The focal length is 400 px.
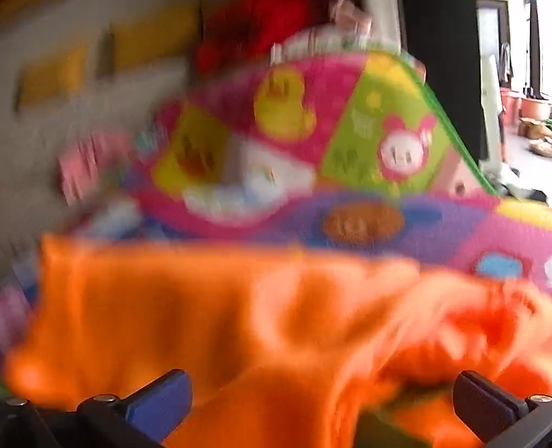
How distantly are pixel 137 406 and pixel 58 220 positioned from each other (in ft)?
3.271

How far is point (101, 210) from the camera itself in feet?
1.936

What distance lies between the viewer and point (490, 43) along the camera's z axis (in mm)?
3046

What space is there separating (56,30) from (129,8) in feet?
1.331

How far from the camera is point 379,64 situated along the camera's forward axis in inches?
24.78

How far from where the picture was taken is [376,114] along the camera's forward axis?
659 mm

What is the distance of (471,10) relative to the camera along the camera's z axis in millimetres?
1015

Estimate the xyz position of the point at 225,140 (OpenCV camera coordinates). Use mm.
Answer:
(-102, -167, 787)

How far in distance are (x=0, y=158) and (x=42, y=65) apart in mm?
465

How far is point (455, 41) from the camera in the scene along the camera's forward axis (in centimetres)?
105.0

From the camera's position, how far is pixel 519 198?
1.497 m

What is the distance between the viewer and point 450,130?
65.1cm

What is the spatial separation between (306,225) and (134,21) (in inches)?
56.82

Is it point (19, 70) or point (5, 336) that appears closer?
point (5, 336)

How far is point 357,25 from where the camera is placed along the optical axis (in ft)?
3.098

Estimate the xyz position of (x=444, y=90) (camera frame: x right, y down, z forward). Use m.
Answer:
(0.505, -0.429, 1.122)

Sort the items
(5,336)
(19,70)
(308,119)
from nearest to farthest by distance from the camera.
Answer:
(5,336), (308,119), (19,70)

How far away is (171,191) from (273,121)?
29.8 centimetres

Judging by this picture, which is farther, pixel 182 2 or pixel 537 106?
pixel 537 106

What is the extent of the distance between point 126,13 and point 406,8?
1139 millimetres

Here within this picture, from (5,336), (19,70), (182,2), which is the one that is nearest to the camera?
(5,336)

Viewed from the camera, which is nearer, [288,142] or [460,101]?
[288,142]

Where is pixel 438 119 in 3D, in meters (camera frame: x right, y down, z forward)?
(0.276, -0.189, 0.647)
